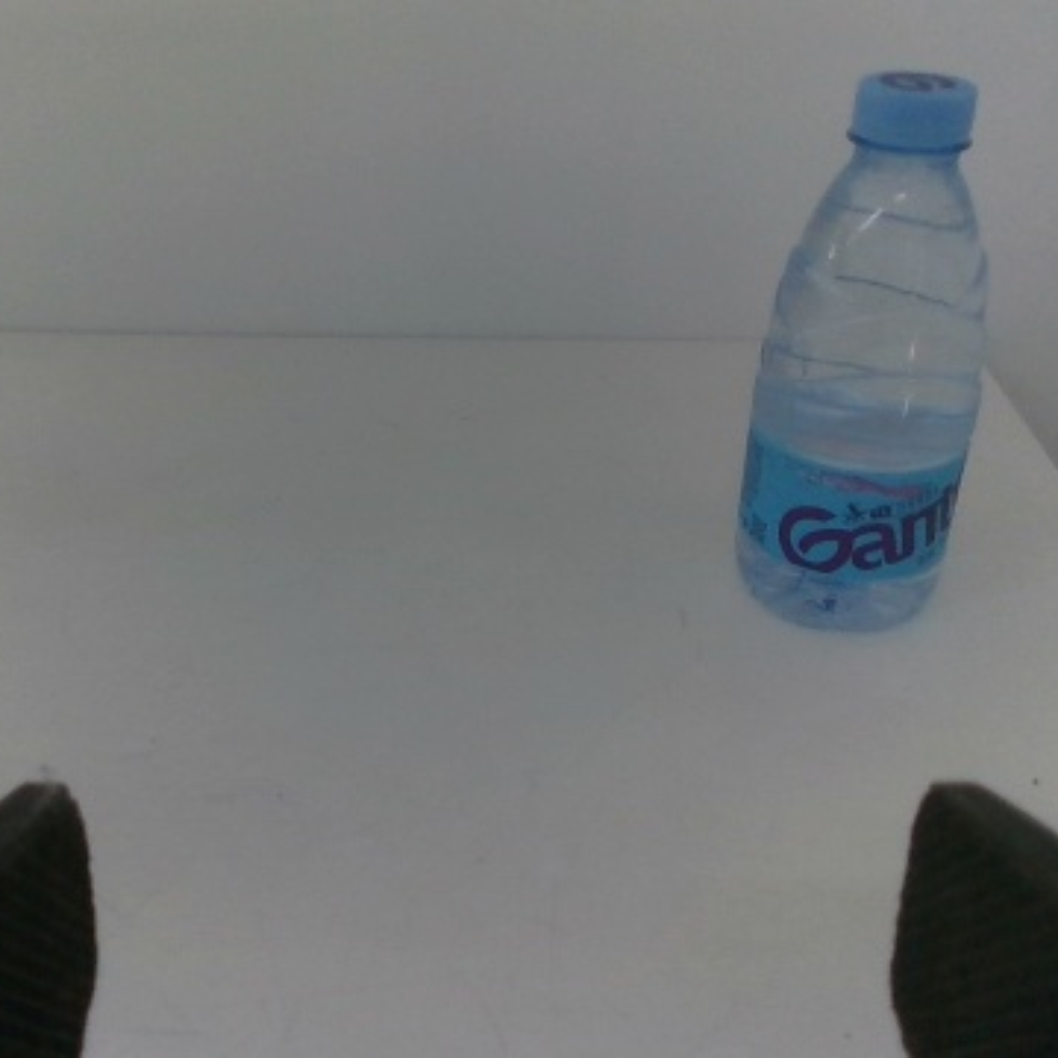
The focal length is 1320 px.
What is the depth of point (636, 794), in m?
0.365
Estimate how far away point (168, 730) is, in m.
0.389
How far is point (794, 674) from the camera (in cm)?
41.2
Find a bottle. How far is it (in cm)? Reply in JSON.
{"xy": [868, 392], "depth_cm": 38.9}
